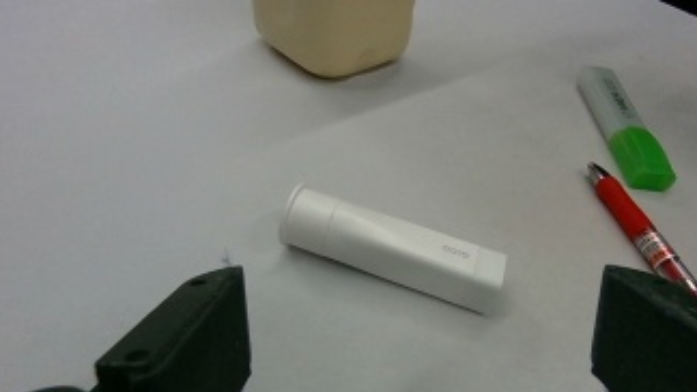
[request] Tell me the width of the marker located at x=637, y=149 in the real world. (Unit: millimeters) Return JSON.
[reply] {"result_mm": 22}
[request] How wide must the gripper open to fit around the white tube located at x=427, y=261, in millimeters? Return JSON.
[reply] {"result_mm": 24}
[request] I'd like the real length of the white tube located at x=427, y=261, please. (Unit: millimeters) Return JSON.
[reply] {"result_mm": 88}
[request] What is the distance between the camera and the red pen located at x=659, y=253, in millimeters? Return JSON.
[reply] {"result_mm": 215}
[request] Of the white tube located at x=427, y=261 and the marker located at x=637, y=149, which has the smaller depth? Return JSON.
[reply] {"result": "white tube"}
